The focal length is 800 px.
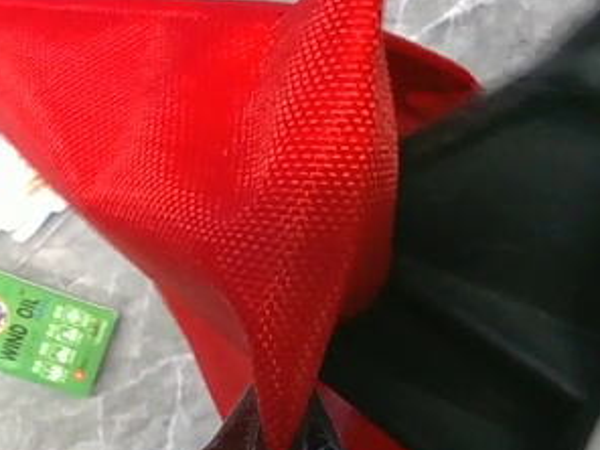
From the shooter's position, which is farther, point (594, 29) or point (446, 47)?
point (446, 47)

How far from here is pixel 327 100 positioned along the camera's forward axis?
9.8 centimetres

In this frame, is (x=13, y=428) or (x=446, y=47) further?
(x=446, y=47)

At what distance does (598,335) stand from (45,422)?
258 mm

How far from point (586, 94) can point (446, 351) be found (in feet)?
0.144

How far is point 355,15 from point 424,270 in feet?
0.134

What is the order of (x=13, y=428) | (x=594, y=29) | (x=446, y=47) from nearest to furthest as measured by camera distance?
(x=594, y=29) < (x=13, y=428) < (x=446, y=47)

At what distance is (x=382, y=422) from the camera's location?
0.124m

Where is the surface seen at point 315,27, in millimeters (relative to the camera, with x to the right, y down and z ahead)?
(2, -25, 103)

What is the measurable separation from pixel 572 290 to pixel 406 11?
28.0 centimetres

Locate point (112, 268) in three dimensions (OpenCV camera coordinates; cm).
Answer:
(-7.6, 1.8, 32.4)

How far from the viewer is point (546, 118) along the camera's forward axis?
10.6 cm

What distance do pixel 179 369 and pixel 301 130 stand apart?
24.8 cm

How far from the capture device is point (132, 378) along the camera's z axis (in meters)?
0.324

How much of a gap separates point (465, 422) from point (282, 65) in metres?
0.059

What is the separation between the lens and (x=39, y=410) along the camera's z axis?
31.2 centimetres

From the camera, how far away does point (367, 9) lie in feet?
0.328

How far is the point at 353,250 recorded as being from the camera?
0.338 feet

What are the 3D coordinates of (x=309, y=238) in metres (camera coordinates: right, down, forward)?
(0.001, 0.002, 0.100)

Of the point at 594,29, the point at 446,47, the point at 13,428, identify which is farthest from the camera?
the point at 446,47

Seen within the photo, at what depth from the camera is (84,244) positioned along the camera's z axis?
0.321 metres

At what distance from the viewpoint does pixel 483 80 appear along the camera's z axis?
379mm
